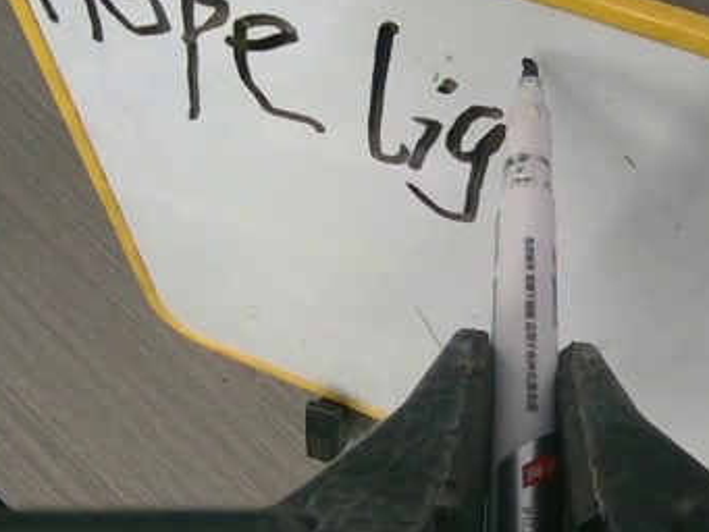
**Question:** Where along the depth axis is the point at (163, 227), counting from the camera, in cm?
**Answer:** Close to 31.4 centimetres.

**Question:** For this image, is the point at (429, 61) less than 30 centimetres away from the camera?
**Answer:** yep

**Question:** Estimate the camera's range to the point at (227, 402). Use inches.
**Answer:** Close to 15.6 inches.

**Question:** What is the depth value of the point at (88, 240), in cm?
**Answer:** The point at (88, 240) sits about 41.5 centimetres away.

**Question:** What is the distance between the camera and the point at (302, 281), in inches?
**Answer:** The point at (302, 281) sits about 11.8 inches away.

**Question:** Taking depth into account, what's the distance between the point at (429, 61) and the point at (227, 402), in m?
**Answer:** Estimated: 0.233 metres.

